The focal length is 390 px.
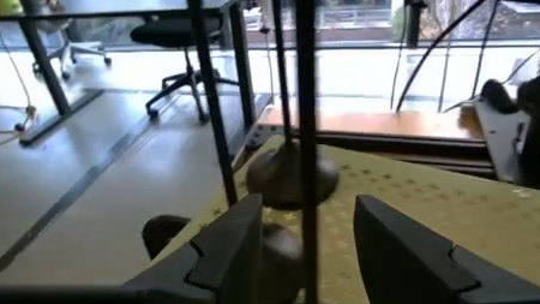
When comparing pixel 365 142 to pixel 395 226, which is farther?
pixel 365 142

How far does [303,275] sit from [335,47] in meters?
3.113

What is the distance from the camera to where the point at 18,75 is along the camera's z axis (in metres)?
3.251

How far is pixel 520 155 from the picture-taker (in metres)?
0.460

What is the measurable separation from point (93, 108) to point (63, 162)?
65.0 cm

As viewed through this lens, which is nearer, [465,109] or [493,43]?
[465,109]

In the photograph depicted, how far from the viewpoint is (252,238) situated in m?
0.084

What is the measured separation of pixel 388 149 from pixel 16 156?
93.88 inches

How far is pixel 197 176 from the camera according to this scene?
1.953 m

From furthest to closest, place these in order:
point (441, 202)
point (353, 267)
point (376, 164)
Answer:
1. point (376, 164)
2. point (441, 202)
3. point (353, 267)

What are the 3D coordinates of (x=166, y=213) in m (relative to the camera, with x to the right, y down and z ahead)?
(-0.466, 0.274, 1.752)

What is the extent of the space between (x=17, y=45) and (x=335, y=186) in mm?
4113

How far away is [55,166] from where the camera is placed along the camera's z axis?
2.139 m

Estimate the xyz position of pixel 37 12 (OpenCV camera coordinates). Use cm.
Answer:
(-109.7, -65.8, 180.9)

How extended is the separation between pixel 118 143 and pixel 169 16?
3.158 ft

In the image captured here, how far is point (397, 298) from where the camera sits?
77 mm

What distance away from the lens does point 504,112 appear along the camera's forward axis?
0.544m

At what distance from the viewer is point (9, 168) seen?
2155mm

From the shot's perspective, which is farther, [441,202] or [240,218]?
[441,202]

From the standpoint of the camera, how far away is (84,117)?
2591 millimetres

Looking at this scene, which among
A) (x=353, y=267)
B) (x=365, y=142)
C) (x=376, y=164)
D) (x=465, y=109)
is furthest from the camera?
(x=465, y=109)

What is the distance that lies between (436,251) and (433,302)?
0.034 ft

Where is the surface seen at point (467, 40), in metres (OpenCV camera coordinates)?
(1.394, -0.789, 2.707)
